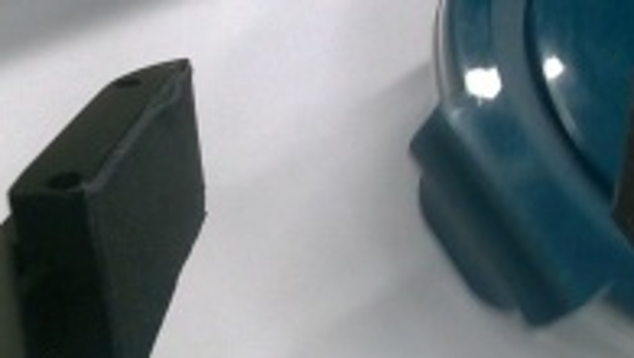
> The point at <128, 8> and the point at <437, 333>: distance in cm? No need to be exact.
14 cm
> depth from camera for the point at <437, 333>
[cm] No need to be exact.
19 cm
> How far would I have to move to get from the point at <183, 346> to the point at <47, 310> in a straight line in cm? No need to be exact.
11 cm
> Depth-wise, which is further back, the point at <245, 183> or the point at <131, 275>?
the point at <245, 183>
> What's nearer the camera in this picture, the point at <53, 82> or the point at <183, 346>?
the point at <183, 346>
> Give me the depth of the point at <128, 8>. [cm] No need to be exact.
23 cm
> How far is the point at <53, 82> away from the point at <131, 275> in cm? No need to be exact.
14 cm
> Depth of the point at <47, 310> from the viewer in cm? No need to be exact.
8 cm
